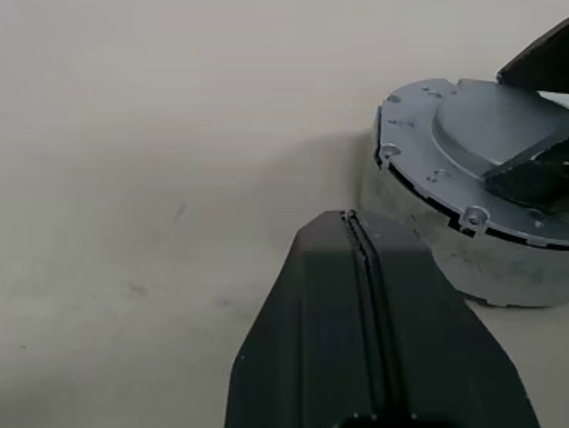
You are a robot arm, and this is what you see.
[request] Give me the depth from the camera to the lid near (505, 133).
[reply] 186mm.
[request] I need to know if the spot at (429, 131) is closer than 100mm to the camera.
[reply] No.
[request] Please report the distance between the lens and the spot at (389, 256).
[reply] 76mm.
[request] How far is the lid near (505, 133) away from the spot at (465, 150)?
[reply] 19mm.
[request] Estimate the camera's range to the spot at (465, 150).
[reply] 177mm.
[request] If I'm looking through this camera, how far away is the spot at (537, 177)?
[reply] 153mm.
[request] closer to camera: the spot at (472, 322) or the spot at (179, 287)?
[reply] The spot at (472, 322).
